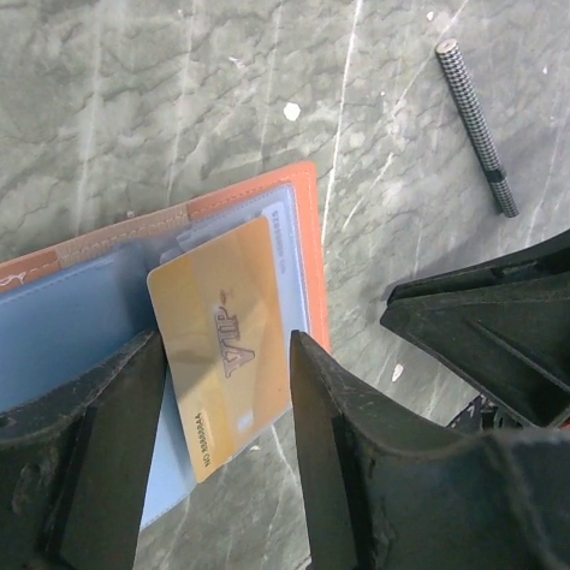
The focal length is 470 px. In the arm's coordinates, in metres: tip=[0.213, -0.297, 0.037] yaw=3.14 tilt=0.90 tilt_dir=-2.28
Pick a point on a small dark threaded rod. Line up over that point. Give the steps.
Small dark threaded rod: pixel (449, 55)
Going straight down, the gripper lands at: (228, 334)
Offset right in the image ≈ 0.136 m
Offset up in the image ≈ 0.106 m
Image right, in the arm's axes = (cos(yaw), sin(yaw)) = (cos(3.14), sin(3.14)) = (-1.000, 0.002)
Image up, in the arm's axes = (-sin(yaw), cos(yaw)) = (-0.002, -1.000)
Move = offset right × image right + offset up × image up = 0.136 × (-1.000, 0.002) + 0.106 × (-0.002, -1.000) = (-0.136, -0.106) m
Target = tip + move = (0.213, -0.297) + (-0.136, -0.106) = (0.077, -0.403) m
Distance to move = √((-0.136)² + (-0.106)²) = 0.172 m
Already lined up (within 0.02 m)? 0.172 ≥ 0.02, so no
